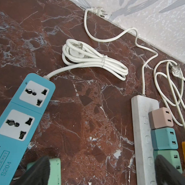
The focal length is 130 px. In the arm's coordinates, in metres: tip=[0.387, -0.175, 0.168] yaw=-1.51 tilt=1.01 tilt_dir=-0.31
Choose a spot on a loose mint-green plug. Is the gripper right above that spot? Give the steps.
Loose mint-green plug: pixel (55, 175)
Going straight down, the gripper lands at: (58, 159)
Offset right in the picture ≈ -0.003 m
Offset up in the picture ≈ -0.020 m
Picture right, in the arm's axes = (cos(yaw), sin(yaw)) = (cos(-1.51), sin(-1.51)) = (0.061, -0.998)
Picture up, in the arm's axes = (-sin(yaw), cos(yaw)) = (0.998, 0.061)
Move = offset right * picture right + offset up * picture up = -0.003 * (0.061, -0.998) + (-0.020) * (0.998, 0.061) = (-0.020, 0.002) m
New position = tip + move = (0.387, -0.175) + (-0.020, 0.002) = (0.367, -0.173) m
Length of the move = sqrt((-0.020)^2 + 0.002^2) = 0.02010 m
Lined up (within 0.02 m)? 0.02010 >= 0.02, so no
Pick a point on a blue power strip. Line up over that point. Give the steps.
Blue power strip: pixel (10, 130)
Going straight down, the gripper lands at: (58, 159)
Offset right in the picture ≈ -0.072 m
Offset up in the picture ≈ 0.034 m
Picture right, in the arm's axes = (cos(yaw), sin(yaw)) = (cos(-1.51), sin(-1.51)) = (0.061, -0.998)
Picture up, in the arm's axes = (-sin(yaw), cos(yaw)) = (0.998, 0.061)
Move = offset right * picture right + offset up * picture up = -0.072 * (0.061, -0.998) + 0.034 * (0.998, 0.061) = (0.030, 0.074) m
New position = tip + move = (0.387, -0.175) + (0.030, 0.074) = (0.417, -0.101) m
Length of the move = sqrt(0.030^2 + 0.074^2) = 0.080 m
Lined up before the move (within 0.02 m)? 0.080 >= 0.02, so no
